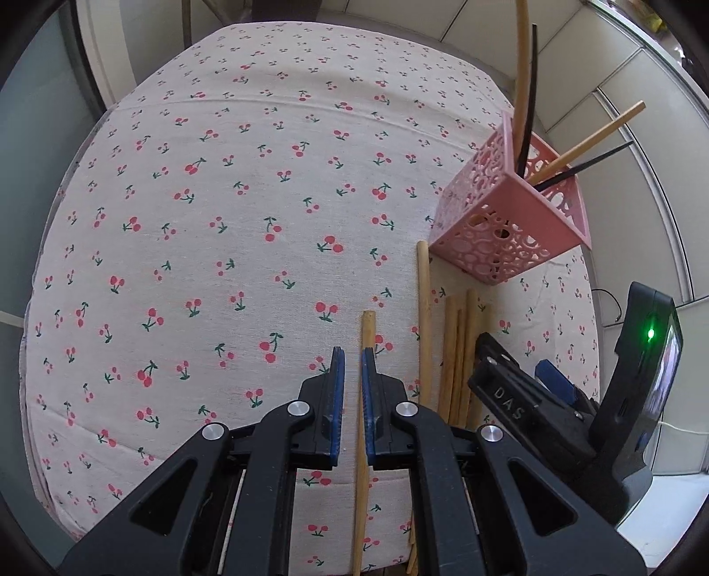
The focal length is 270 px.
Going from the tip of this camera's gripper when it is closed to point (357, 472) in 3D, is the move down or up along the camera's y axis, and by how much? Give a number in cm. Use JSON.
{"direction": "down", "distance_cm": 8.4}

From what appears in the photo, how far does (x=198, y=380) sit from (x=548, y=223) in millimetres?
224

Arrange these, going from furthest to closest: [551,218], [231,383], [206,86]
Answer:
[206,86] → [231,383] → [551,218]

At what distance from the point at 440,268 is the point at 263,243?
0.130 metres

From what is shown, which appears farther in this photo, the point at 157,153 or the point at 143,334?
the point at 157,153

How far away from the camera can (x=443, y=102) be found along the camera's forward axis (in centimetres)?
26.1

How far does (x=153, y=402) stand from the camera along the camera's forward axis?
12.7 centimetres

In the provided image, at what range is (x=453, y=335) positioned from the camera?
187mm

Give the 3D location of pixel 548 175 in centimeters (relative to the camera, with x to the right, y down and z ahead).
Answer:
(13.8, -8.1, 14.5)

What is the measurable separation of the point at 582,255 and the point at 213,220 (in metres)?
0.427

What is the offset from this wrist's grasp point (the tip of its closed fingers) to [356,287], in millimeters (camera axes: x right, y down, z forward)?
(2, -36, 51)

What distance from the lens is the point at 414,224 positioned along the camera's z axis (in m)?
0.207

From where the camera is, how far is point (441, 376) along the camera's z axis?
18.2cm

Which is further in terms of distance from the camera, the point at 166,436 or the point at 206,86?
the point at 206,86

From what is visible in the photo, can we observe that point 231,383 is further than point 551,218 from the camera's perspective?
Yes

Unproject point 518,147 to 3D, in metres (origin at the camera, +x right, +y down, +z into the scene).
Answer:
(0.103, -0.089, 0.131)

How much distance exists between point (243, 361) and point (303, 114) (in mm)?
211

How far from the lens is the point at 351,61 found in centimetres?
24.4

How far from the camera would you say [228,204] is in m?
0.172

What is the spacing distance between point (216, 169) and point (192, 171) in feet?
0.067

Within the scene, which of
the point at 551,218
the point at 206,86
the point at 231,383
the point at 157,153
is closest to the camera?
the point at 551,218

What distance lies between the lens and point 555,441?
0.082m

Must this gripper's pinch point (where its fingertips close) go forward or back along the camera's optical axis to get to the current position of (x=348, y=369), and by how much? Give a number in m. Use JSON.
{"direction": "forward", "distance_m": 0.036}

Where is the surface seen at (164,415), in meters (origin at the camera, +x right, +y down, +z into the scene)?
(-0.118, 0.078, 0.127)

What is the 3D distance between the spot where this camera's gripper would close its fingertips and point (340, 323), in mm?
45

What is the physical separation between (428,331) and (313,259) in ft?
0.302

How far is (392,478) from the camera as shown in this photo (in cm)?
15.3
